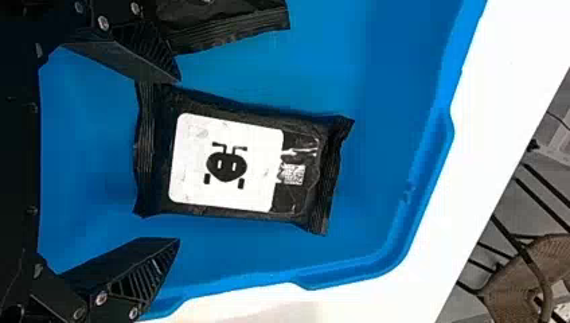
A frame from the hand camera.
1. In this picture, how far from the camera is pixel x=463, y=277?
1978 millimeters
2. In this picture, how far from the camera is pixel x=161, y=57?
147 millimeters
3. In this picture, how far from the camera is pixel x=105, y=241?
199 millimeters
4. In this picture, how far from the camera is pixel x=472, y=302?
2188 millimeters
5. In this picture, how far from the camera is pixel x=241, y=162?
188 millimeters
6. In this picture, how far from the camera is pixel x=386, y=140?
198 millimeters
